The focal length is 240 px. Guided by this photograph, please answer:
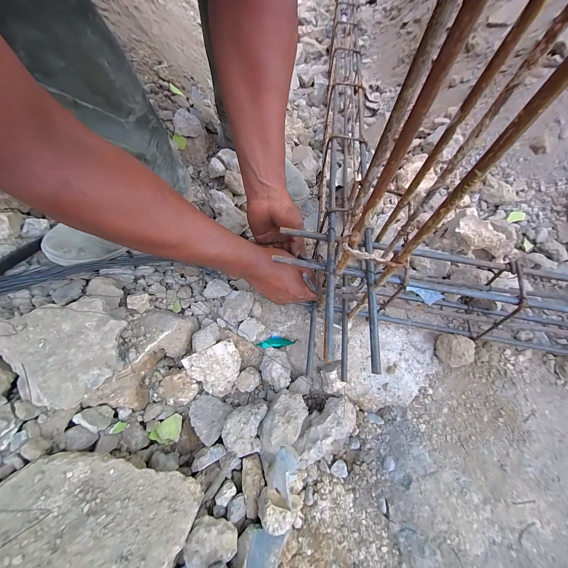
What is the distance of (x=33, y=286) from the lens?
1.114 feet

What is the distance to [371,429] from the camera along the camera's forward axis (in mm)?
378

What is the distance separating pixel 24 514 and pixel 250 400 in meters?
0.254

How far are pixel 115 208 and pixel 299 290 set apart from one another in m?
0.242

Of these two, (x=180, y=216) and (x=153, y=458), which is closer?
(x=180, y=216)

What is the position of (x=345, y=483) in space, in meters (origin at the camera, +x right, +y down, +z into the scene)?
(0.088, 0.288, 0.348)

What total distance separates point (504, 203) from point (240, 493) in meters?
0.709

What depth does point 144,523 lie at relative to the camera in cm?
24.2

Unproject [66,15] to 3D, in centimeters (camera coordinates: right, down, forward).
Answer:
(-22.6, -27.9, 25.1)

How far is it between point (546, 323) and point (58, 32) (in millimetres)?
814

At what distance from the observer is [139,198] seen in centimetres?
24.0

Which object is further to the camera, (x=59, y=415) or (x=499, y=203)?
(x=499, y=203)

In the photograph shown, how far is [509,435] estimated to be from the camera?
1.187 feet

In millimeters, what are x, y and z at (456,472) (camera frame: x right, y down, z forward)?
(243, 264, 339)

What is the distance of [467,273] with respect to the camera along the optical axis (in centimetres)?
40.8

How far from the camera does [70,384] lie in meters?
0.266

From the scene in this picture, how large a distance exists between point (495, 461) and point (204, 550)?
0.399 m

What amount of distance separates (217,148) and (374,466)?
0.705m

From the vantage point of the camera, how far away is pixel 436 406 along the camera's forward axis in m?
0.378

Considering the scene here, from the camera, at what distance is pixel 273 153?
1.162ft

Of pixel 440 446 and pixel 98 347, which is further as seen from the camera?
pixel 440 446

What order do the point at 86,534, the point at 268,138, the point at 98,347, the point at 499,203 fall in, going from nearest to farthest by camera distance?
the point at 86,534, the point at 98,347, the point at 268,138, the point at 499,203

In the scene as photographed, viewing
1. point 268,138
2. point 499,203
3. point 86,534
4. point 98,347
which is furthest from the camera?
point 499,203
